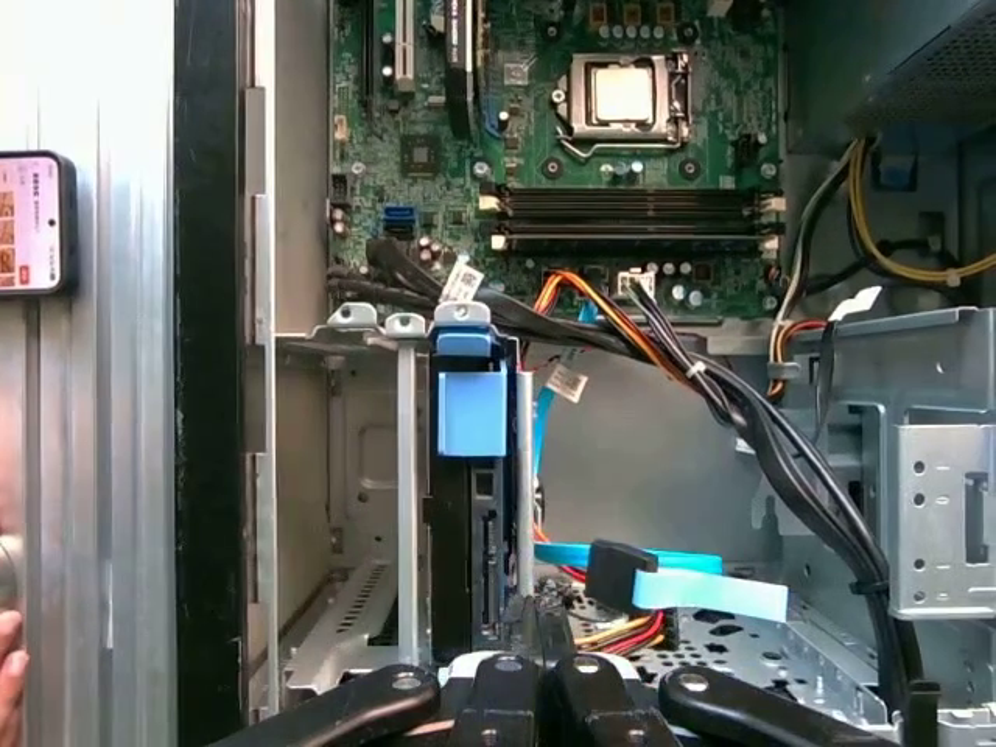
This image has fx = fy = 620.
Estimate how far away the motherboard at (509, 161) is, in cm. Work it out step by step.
Physical size ~ 24.2 cm
Edge pixels: (332, 161), (780, 161)
Size in pixels = 780 - 332 = 448 px
Depth = focal length * physical size / size in pixels = 620 * 24.2 / 448 = 33.5 cm
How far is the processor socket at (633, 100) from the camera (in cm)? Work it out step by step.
Physical size ~ 7.4 cm
Edge pixels: (553, 100), (688, 100)
Size in pixels = 688 - 553 = 135 px
Depth = focal length * physical size / size in pixels = 620 * 7.4 / 135 = 34.0 cm
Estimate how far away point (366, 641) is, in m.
0.224
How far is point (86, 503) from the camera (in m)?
0.344
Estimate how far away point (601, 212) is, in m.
0.324
